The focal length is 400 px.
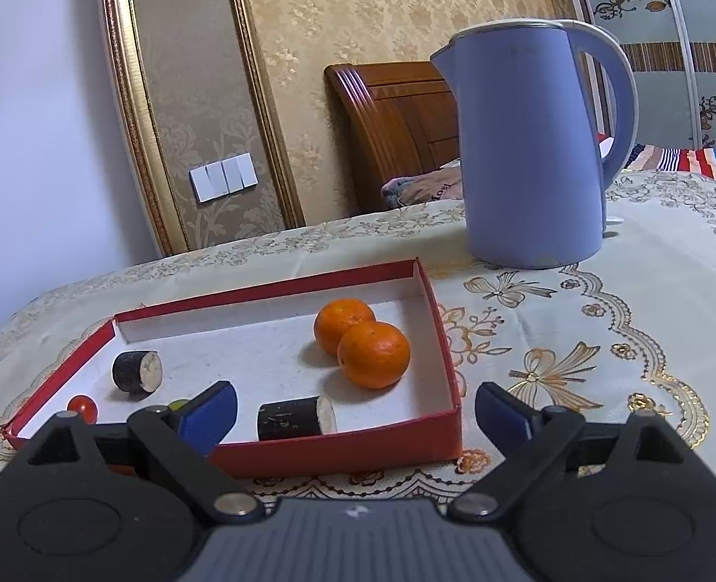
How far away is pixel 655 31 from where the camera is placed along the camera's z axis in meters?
2.065

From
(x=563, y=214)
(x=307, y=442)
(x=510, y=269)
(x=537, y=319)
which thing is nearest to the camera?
(x=307, y=442)

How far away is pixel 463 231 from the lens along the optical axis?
1.596ft

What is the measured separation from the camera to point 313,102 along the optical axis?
3.831 ft

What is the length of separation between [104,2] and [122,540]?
1.162 metres

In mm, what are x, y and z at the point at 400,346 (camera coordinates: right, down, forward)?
(25, 32, 240)

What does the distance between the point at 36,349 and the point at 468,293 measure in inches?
21.83

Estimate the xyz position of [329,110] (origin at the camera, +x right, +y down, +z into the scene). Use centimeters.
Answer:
(-8.9, -57.0, 120.7)

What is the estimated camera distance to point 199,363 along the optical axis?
1.052 feet

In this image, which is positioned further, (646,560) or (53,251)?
(53,251)

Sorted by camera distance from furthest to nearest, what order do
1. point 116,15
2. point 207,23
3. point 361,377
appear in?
point 207,23 > point 116,15 > point 361,377

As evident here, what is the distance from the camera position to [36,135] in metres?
0.737

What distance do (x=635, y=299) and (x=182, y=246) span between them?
96.0 centimetres

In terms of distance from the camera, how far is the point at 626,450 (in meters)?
0.064

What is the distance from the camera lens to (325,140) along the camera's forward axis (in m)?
1.213

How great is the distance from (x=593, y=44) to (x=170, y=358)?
49.9 centimetres

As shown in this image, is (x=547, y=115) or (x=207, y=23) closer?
(x=547, y=115)

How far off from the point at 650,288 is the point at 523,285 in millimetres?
112

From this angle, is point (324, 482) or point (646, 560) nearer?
point (646, 560)

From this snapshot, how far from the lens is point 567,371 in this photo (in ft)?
0.719

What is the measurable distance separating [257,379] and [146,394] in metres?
0.098

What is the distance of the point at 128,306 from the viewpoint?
1.663 feet

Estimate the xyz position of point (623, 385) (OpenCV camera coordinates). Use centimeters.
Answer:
(15.0, 5.4, 19.2)
